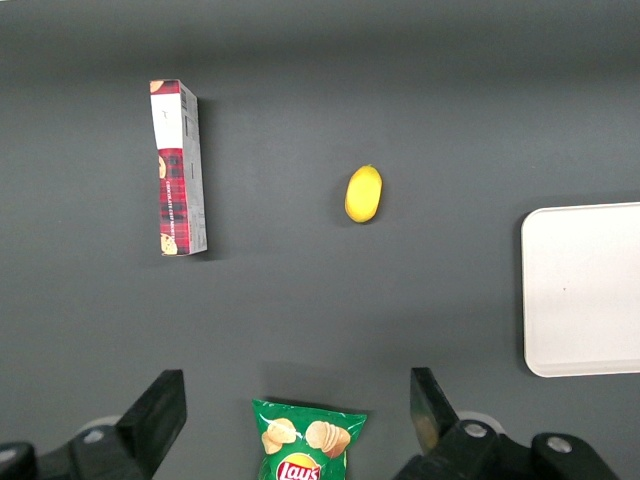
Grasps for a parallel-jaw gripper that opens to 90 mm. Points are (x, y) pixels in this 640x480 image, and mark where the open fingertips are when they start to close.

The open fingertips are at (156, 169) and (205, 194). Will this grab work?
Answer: Yes

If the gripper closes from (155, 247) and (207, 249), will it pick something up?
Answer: No

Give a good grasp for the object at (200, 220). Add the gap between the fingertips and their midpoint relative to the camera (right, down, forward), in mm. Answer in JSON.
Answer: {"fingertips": [[155, 173], [204, 170]], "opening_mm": 72, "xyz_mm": [-205, -105, 556]}

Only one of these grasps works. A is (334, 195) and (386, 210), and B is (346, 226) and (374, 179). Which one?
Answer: A

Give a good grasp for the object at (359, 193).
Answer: [[341, 187], [384, 198]]

